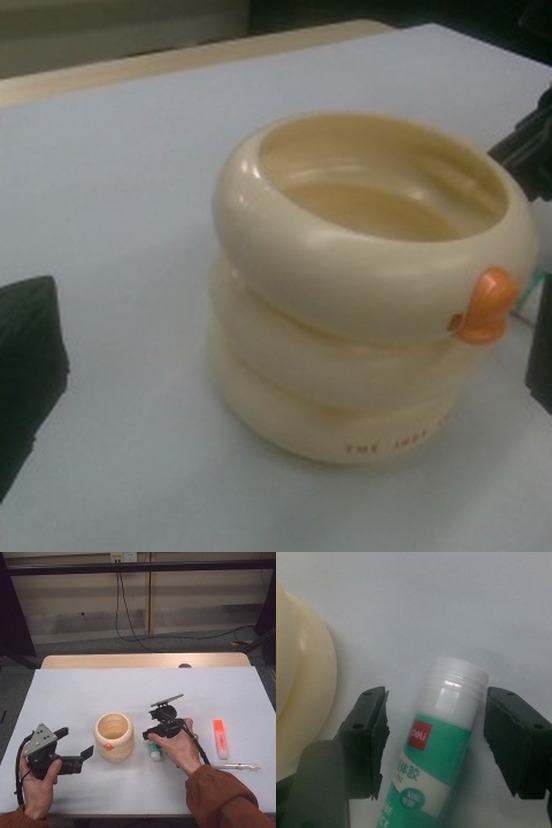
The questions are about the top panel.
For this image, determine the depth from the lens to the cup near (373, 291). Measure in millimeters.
134 millimeters

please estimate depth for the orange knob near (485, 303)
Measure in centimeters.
13.4 centimeters

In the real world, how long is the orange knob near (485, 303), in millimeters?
20 millimeters

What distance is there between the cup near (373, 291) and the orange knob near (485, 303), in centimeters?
3.0 centimeters

